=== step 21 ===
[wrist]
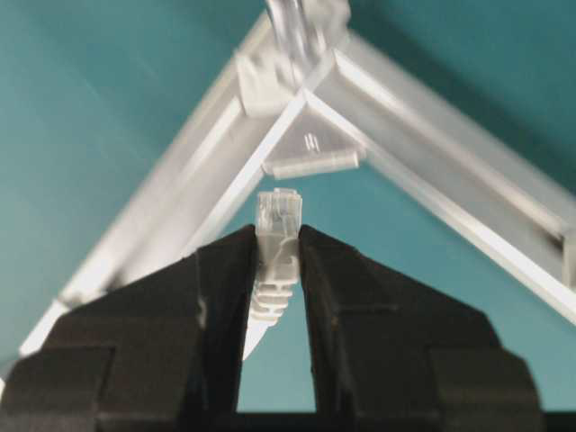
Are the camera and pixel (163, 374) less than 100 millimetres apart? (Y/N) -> Y
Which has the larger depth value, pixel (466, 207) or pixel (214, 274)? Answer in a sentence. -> It's pixel (466, 207).
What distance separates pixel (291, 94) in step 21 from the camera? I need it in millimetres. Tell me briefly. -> Looks like 219 millimetres.
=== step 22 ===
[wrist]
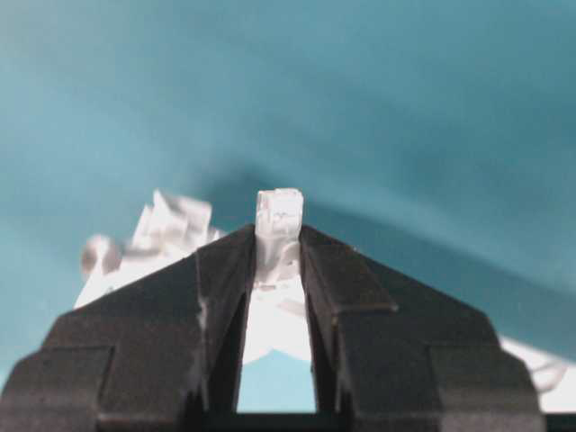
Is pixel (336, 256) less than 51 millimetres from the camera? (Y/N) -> N
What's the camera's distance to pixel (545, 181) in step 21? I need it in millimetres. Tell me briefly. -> Depth: 213 millimetres.
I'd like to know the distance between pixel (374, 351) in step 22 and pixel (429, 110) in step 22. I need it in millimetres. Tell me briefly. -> Around 159 millimetres.
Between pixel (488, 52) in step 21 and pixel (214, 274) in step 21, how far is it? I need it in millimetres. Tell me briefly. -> approx 179 millimetres
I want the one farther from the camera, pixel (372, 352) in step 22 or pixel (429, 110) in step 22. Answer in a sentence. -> Pixel (429, 110) in step 22 is farther.
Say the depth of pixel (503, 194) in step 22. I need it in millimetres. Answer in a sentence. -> It's roughly 212 millimetres from the lens.
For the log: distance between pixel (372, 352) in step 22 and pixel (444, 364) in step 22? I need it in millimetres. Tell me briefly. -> Just about 9 millimetres.
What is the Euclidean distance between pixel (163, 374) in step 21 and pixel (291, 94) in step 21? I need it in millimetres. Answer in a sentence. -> I get 163 millimetres.
